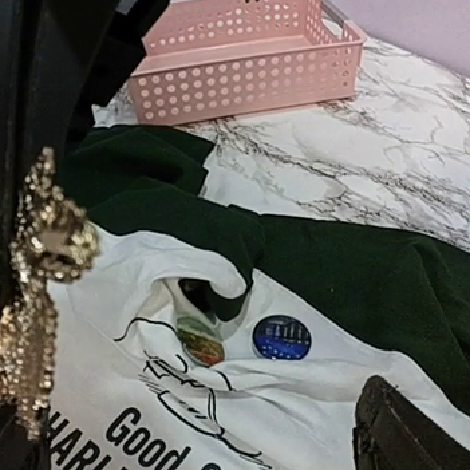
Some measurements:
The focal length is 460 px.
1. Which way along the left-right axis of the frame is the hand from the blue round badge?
Left
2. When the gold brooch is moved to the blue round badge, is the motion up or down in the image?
Down
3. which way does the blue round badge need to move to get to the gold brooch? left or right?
Left
